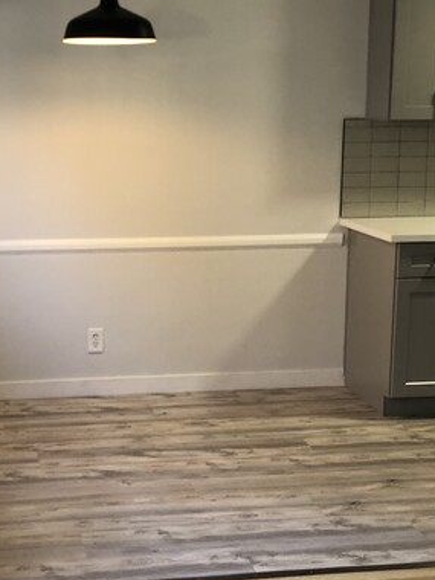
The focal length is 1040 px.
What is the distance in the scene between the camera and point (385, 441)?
478cm

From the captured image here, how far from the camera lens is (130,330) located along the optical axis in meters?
5.35

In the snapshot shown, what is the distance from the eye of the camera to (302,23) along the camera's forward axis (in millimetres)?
5331

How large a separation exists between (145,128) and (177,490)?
1.95m

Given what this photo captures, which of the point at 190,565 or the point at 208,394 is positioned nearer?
the point at 190,565

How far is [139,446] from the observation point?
15.2 ft

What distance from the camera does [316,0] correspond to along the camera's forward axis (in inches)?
209

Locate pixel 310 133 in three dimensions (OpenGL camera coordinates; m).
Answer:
(0.48, 0.81, -5.44)

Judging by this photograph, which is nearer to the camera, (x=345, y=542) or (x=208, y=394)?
(x=345, y=542)

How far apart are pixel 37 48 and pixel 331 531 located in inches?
107

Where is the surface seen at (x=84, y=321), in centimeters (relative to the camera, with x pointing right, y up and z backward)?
(-68, -16, -528)

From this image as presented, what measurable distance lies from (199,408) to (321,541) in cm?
160

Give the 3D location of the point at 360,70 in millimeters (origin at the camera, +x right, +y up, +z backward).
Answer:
(736, 1130, -5454)

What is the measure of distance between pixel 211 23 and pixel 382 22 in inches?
33.2

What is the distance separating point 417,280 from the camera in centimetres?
497

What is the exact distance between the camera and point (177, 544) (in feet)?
11.9

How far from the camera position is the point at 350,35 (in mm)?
5400

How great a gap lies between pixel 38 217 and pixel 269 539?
2.20 metres

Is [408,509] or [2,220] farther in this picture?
[2,220]

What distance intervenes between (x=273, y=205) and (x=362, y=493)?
182 centimetres

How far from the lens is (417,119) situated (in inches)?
209
